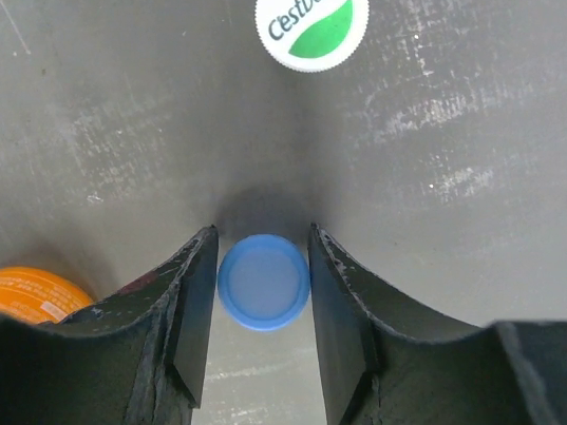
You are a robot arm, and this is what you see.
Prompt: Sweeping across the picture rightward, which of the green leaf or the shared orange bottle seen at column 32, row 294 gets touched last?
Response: the green leaf

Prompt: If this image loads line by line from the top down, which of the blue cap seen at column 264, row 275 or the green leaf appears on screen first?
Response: the green leaf

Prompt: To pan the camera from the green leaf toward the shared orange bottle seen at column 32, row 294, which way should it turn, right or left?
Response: left

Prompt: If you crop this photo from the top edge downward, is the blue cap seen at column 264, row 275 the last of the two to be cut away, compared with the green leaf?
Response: yes

